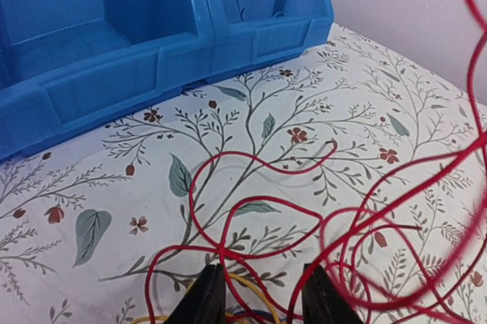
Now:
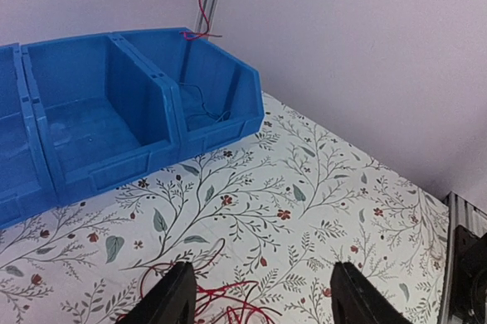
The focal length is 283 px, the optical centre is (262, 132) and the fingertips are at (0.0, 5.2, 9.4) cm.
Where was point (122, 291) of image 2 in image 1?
out of view
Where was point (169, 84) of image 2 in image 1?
out of view
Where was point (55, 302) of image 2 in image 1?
out of view
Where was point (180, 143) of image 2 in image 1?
[214, 36]
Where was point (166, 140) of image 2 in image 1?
[189, 32]
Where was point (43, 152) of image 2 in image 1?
out of view
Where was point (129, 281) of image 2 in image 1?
[118, 305]
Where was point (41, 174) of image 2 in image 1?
out of view
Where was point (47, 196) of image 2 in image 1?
out of view
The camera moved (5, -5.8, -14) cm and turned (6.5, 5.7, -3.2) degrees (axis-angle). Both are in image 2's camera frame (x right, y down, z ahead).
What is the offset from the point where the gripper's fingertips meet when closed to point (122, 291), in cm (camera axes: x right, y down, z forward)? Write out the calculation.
Same point in image 1: out of view, so can't triangulate
Estimated depth ≈ 21.0 cm
Right of the camera ≈ -12.9 cm
Down from the camera ≈ 14.6 cm
From the fingertips = (right, down, depth) - fingertips = (-12.9, 14.6, 21.0) - (0.0, 5.2, 9.4) = (-12.9, 9.4, 11.6) cm
Between the fingers? no
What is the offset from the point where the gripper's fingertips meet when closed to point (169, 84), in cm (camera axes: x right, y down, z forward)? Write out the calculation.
Same point in image 1: out of view, so can't triangulate
Estimated depth ≈ 30.9 cm
Right of the camera ≈ -10.7 cm
Down from the camera ≈ -5.6 cm
From the fingertips = (right, down, depth) - fingertips = (-10.7, -5.6, 30.9) - (0.0, 5.2, 9.4) = (-10.7, -10.8, 21.5) cm
Between the fingers? no
